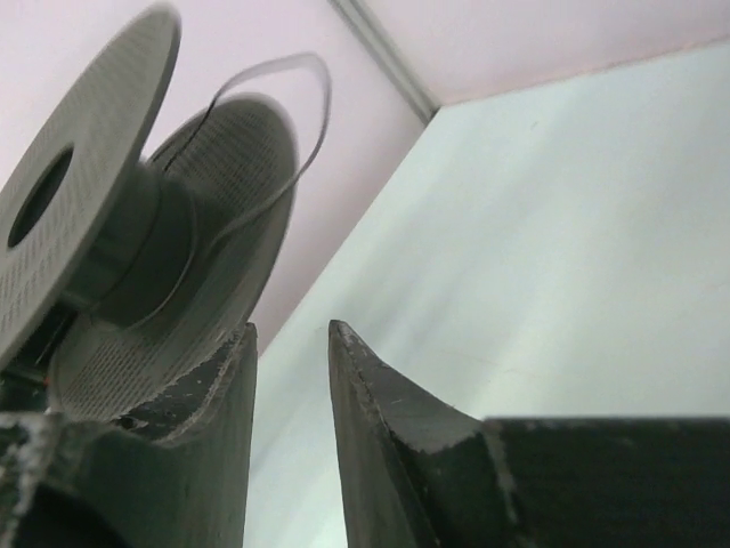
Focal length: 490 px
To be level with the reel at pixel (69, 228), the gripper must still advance thirty-five millimetres.
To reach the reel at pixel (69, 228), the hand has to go left.
